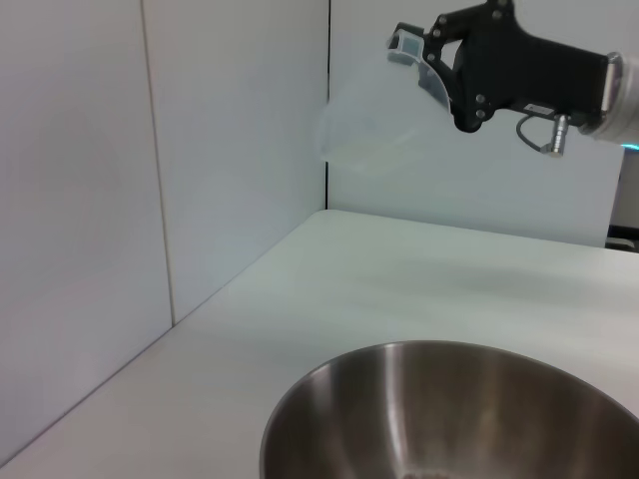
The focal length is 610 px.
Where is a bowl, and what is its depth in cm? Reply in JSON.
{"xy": [420, 409], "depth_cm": 41.5}
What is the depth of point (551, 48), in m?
0.403
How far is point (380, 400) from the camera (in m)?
0.409
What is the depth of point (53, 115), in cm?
42.6
